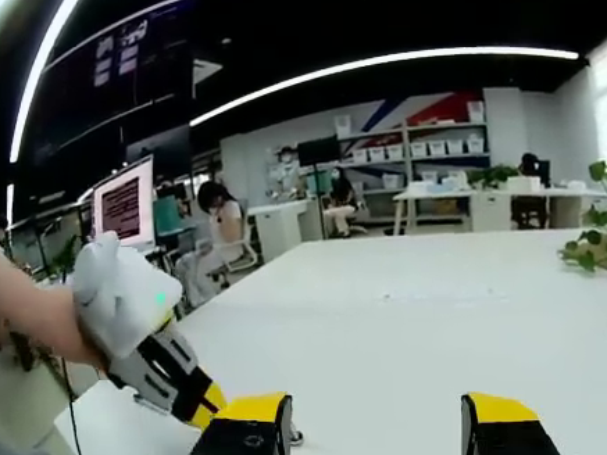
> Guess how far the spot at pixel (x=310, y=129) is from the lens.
It's 5.97 metres away.
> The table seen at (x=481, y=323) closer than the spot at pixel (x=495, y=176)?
Yes
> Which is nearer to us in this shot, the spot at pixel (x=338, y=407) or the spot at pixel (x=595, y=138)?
The spot at pixel (x=338, y=407) is closest.
